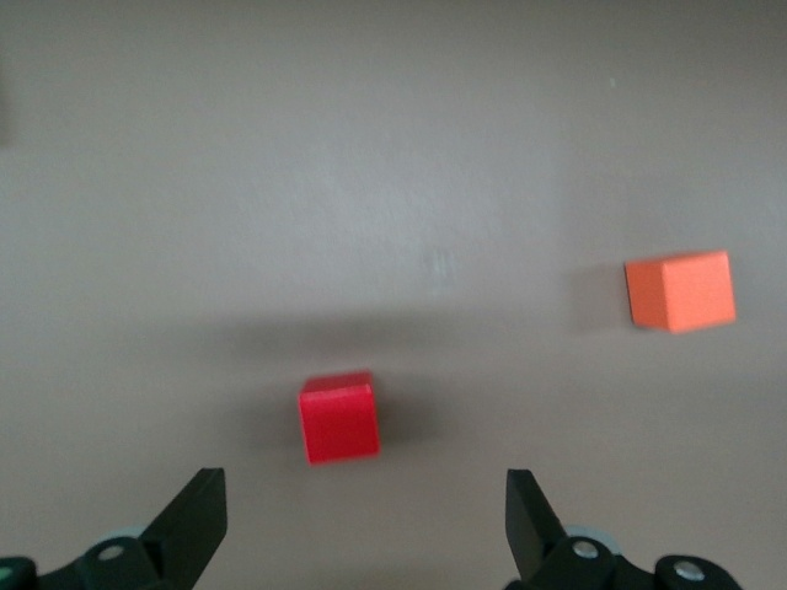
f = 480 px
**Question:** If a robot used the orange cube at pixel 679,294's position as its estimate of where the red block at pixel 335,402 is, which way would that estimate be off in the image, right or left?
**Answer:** Right

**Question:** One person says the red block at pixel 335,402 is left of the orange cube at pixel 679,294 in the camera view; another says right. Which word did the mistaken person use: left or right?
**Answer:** Right

